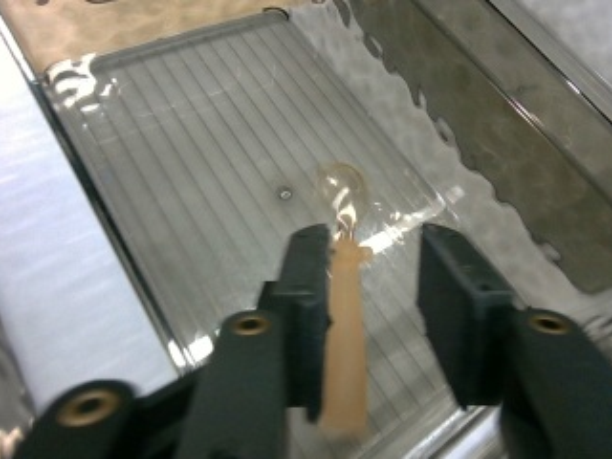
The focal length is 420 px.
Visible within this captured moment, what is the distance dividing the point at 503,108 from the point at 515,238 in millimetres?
62

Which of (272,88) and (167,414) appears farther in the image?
(272,88)

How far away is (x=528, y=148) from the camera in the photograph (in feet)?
0.531

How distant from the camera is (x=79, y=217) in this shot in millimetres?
198

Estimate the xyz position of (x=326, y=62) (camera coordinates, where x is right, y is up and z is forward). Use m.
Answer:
(0.013, 0.105, 0.261)

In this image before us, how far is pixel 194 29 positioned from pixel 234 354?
0.806ft

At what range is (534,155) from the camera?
0.528 feet

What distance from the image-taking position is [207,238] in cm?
19.9

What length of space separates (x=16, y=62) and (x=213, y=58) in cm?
10.2

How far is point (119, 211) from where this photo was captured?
0.656 feet

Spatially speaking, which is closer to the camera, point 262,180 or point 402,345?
point 402,345

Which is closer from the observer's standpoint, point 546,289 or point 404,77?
point 546,289

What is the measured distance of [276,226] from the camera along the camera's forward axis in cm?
20.6

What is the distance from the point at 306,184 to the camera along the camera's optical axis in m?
0.220

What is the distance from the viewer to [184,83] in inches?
9.47

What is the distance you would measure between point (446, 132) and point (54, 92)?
0.666 ft

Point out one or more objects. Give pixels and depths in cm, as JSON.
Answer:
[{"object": "pale beige utensil handle", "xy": [347, 324], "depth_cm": 17.6}]

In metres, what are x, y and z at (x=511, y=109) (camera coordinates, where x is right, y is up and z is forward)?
(0.083, 0.048, 0.161)
